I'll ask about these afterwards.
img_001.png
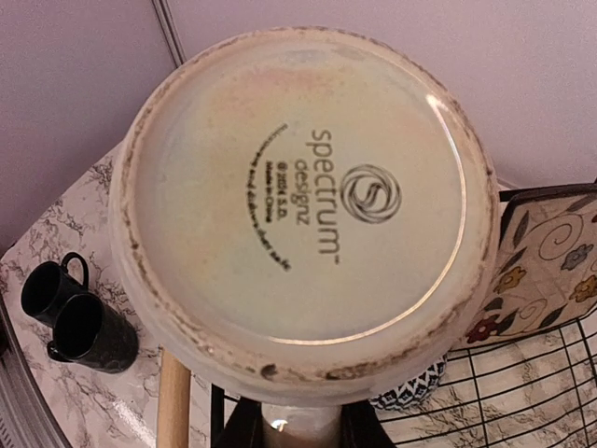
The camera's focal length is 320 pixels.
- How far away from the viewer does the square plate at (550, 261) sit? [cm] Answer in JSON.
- {"answer_cm": 21.5}
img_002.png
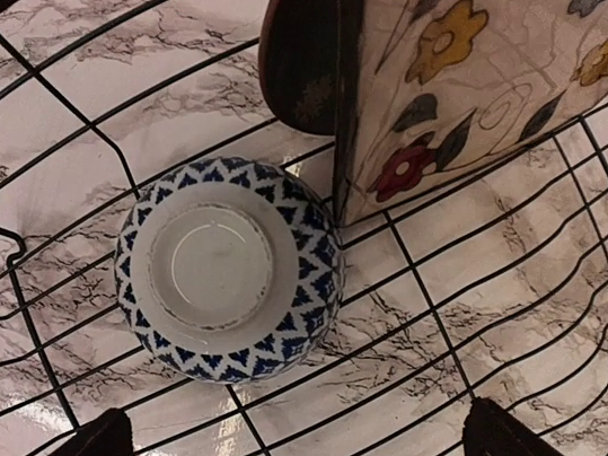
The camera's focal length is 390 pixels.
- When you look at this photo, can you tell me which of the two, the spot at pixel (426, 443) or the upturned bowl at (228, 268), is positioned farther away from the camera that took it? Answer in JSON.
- {"answer": "spot at pixel (426, 443)"}
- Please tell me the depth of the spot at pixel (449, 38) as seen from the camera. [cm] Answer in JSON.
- {"answer_cm": 10.0}
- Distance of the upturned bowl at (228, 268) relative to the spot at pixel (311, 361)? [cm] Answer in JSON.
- {"answer_cm": 10.0}
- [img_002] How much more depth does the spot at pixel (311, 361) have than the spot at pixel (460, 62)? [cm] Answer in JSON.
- {"answer_cm": 9.6}
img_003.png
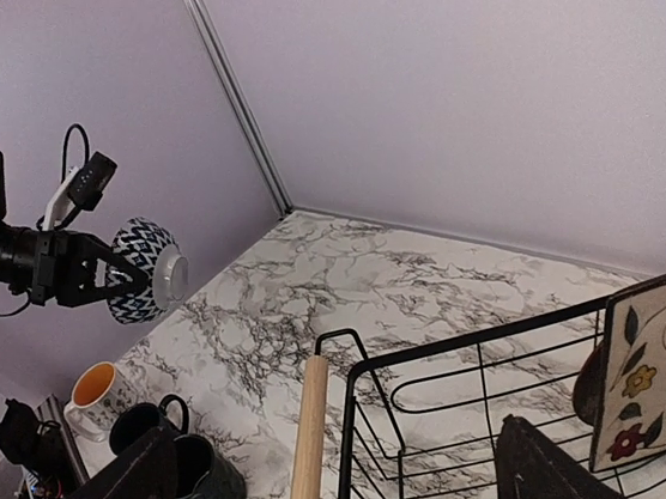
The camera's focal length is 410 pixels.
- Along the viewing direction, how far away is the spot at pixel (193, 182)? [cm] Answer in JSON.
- {"answer_cm": 88.8}
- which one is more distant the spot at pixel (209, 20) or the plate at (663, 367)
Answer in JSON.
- {"answer": "spot at pixel (209, 20)"}
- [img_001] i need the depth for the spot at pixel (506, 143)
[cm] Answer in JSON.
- {"answer_cm": 42.1}
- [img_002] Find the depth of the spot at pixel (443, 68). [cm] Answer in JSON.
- {"answer_cm": 11.5}
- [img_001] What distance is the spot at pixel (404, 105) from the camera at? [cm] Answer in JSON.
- {"answer_cm": 6.3}
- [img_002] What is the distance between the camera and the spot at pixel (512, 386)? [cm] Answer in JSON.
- {"answer_cm": 21.4}
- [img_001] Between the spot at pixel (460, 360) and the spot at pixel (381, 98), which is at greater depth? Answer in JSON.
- {"answer": "spot at pixel (460, 360)"}
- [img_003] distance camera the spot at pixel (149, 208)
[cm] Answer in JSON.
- {"answer_cm": 82.4}
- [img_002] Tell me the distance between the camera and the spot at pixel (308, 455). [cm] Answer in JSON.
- {"answer_cm": 20.4}
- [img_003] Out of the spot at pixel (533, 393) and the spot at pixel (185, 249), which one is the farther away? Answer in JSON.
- {"answer": "spot at pixel (185, 249)"}
